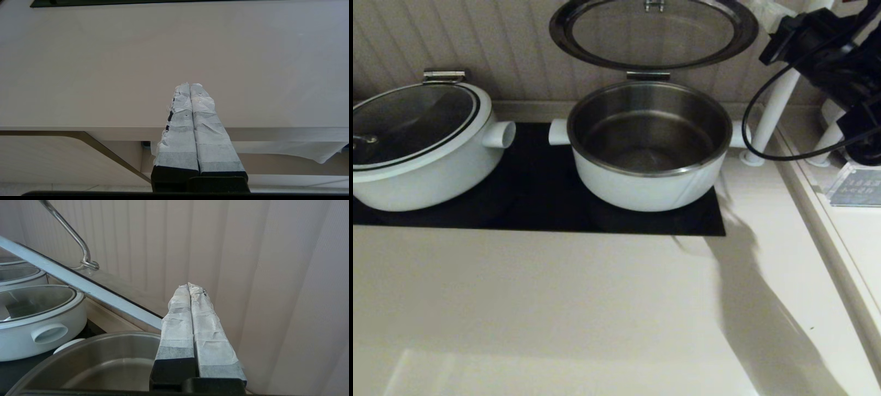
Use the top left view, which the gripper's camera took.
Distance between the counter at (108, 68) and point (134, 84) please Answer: 5.9 cm
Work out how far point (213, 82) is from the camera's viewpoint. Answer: 27.4 cm
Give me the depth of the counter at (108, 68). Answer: 29.8 cm
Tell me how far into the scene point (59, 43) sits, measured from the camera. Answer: 33.3 cm
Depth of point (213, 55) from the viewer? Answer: 30.2 cm
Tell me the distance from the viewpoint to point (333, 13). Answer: 34.6 cm
